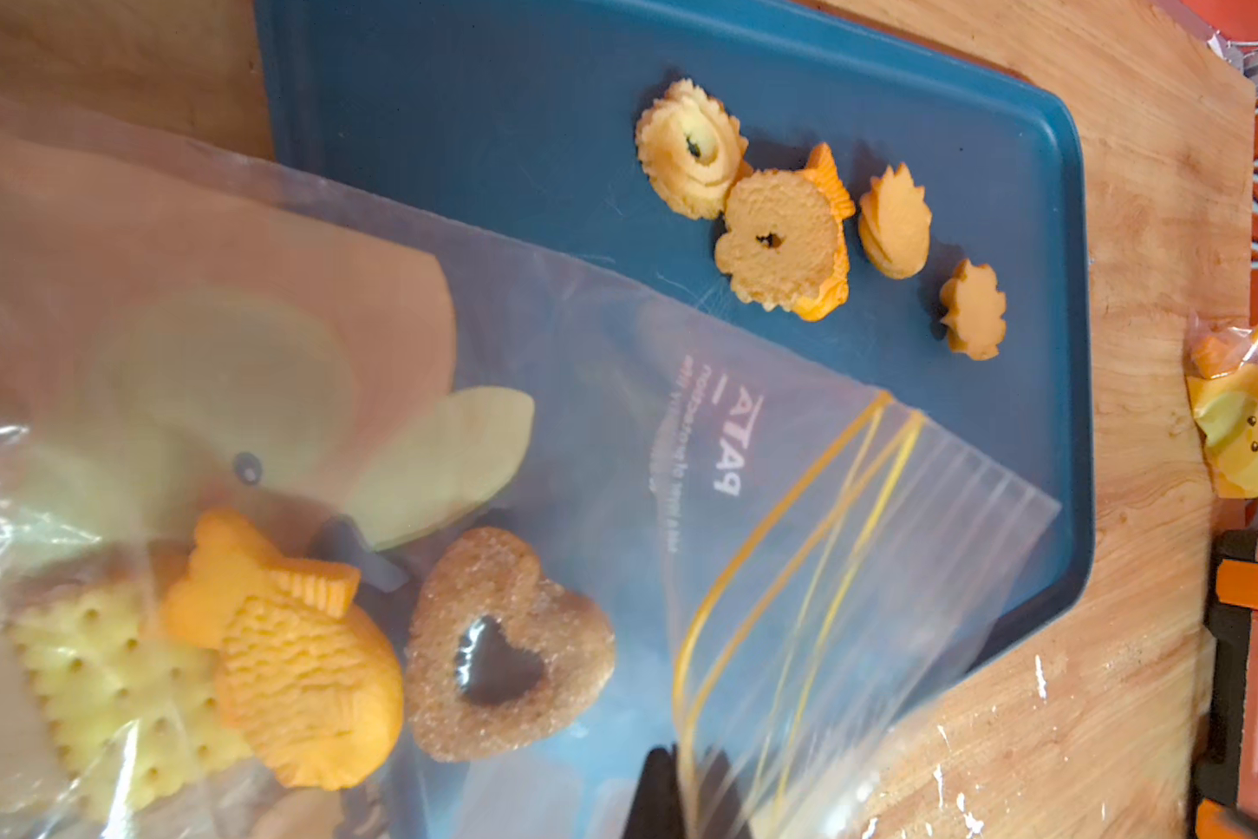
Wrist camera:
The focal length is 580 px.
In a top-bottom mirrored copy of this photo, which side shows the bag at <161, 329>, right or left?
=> left
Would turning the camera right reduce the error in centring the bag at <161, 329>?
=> no
